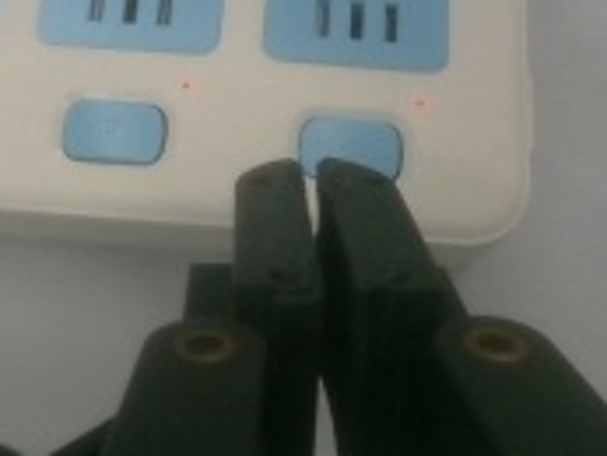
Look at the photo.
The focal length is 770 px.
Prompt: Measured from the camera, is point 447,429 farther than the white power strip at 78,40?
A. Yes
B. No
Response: B. No

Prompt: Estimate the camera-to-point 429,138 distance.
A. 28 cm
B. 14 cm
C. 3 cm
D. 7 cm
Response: B. 14 cm

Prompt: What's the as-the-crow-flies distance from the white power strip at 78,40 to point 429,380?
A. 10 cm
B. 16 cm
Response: A. 10 cm

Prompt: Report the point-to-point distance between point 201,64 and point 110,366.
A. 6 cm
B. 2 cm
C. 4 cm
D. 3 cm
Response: A. 6 cm

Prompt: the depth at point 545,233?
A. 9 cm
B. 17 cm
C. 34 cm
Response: B. 17 cm

